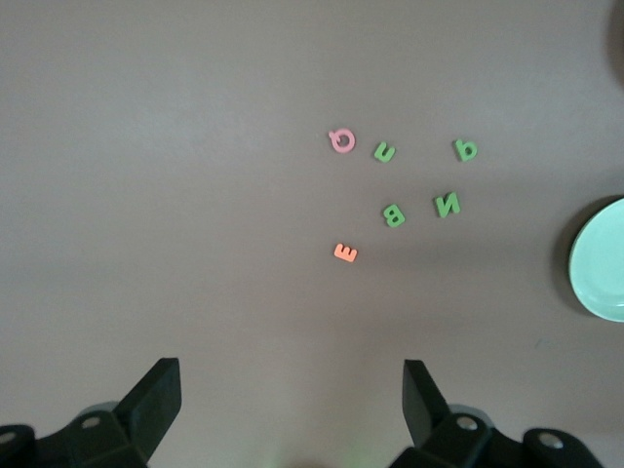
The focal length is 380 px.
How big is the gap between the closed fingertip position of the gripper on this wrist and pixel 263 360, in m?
0.494

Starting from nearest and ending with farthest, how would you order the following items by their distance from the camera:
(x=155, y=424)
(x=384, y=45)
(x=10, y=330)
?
(x=155, y=424)
(x=384, y=45)
(x=10, y=330)

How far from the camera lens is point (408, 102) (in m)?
0.536

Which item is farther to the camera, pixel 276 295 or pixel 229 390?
pixel 229 390

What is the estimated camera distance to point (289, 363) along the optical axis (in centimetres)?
63.2

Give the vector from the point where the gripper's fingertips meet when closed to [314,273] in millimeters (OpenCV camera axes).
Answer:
(9, -7, 431)

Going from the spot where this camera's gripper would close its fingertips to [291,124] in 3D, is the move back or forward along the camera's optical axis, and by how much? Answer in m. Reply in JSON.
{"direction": "forward", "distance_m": 0.381}

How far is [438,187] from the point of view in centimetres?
56.2

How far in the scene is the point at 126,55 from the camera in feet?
1.726

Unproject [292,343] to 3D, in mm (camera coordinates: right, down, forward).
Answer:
(-38, 174, 624)

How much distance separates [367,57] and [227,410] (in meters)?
0.611

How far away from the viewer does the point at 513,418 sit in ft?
2.138

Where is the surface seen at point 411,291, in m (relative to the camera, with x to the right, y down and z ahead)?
(0.154, 0.084, 0.600)

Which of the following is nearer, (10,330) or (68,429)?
(68,429)

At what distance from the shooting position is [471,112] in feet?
1.766

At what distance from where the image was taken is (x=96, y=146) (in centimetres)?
55.5

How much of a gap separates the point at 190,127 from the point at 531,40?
494 mm

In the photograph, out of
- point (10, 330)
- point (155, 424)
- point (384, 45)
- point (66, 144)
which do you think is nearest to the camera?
point (155, 424)

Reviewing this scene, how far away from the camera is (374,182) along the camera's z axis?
562 mm

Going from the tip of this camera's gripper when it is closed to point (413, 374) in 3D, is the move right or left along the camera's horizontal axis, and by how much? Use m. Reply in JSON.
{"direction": "right", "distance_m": 0.046}

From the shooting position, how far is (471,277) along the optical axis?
59.4 centimetres

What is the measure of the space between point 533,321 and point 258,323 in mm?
447

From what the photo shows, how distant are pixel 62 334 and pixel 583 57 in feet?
2.952

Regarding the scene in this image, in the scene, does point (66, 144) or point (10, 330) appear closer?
point (66, 144)

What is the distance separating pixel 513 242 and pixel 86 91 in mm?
672

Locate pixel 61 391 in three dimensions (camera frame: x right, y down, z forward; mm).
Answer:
(-438, 265, 648)

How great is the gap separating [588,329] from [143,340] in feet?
2.402
